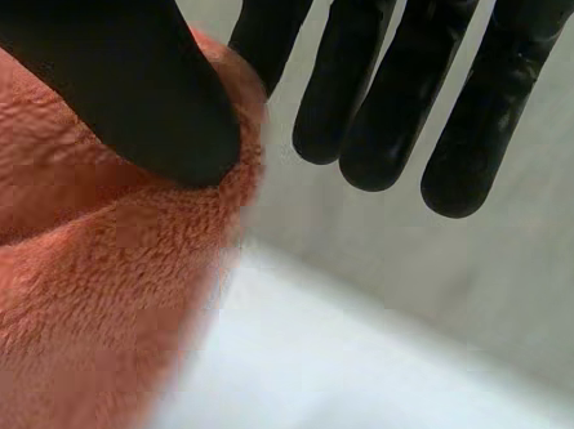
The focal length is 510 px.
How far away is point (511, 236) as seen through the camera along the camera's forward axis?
53.2 cm

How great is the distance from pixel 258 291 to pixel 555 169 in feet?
1.048

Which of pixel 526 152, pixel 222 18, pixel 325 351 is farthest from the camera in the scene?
pixel 222 18

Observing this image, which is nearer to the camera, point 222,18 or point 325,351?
point 325,351

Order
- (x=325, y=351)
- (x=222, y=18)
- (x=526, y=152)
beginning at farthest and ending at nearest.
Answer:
(x=222, y=18) → (x=526, y=152) → (x=325, y=351)

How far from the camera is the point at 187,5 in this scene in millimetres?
697

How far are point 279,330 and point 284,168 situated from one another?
30.3 cm

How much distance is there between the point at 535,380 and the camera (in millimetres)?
438

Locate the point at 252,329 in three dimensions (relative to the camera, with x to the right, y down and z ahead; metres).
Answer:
(-0.026, 0.086, 0.386)

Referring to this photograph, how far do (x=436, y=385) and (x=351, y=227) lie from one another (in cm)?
26.7

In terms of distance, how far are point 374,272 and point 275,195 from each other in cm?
17.7

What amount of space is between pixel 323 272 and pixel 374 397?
0.612 feet

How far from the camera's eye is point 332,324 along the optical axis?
0.426 m

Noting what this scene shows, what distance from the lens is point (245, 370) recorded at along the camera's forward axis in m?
0.338

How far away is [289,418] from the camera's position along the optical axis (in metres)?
0.309

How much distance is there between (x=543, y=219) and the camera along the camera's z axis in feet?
1.684

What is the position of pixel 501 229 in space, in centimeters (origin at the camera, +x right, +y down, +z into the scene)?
(22.8, 1.6, 53.6)

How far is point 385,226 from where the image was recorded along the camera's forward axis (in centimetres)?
60.1

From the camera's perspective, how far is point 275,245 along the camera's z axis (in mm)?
560

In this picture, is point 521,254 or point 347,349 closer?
point 347,349

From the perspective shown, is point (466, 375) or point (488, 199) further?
point (488, 199)

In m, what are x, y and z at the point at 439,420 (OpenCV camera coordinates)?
(0.104, 0.141, 0.346)

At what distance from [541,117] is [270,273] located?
0.311 m
